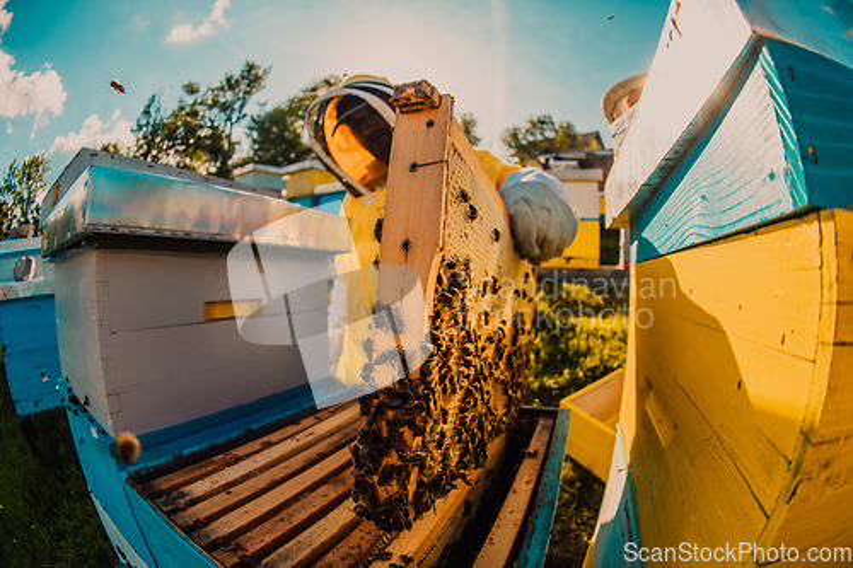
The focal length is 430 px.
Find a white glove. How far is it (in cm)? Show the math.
Position in the image: (539, 214)
Edge pixels: (524, 169), (551, 258)
Size in pixels = sqrt((551 - 524)^2 + (258 - 169)^2) = 93 px
Physical size ≈ 13.3 cm
Depth = focal length * physical size / size in pixels = 430 * 13.3 / 93 = 61.5 cm
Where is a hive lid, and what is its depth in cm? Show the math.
Position in the image: (174, 207)
Edge pixels: (45, 197), (345, 227)
Size in pixels = sqrt((345 - 45)^2 + (227 - 197)^2) = 301 px
Physical size ≈ 40.7 cm
Depth = focal length * physical size / size in pixels = 430 * 40.7 / 301 = 58.1 cm
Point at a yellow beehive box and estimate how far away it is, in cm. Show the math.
Position in the image: (594, 423)
Edge pixels: (587, 468), (606, 376)
Size in pixels = sqrt((606 - 587)^2 + (468 - 376)^2) = 94 px
Physical size ≈ 22.5 cm
Depth = focal length * physical size / size in pixels = 430 * 22.5 / 94 = 102.9 cm
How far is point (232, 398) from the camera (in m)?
0.689
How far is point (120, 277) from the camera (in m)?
0.566
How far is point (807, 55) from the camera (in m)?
0.272
